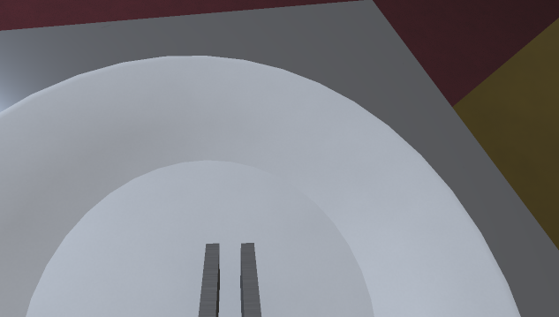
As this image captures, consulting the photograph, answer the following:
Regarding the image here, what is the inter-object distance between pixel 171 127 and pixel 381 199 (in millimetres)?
104

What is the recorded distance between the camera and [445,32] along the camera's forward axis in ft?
4.792

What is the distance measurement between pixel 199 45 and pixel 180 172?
0.088 meters

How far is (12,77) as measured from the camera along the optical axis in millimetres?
152

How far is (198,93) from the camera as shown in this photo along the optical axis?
156 mm

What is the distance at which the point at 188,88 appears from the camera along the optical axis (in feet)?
0.507

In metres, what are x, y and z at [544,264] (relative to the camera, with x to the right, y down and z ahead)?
(0.131, 0.052, 0.182)

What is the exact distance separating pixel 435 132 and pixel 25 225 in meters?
0.214

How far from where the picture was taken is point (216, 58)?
0.160m

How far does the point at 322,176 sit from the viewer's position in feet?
0.533

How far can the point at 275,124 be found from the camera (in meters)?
0.164

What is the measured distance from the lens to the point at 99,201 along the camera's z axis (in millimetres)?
133

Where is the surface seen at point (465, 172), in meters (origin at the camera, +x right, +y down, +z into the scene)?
(0.104, 0.007, 0.198)

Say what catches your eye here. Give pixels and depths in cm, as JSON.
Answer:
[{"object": "plate", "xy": [141, 202], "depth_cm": 13.8}]

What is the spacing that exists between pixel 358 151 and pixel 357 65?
0.260 ft
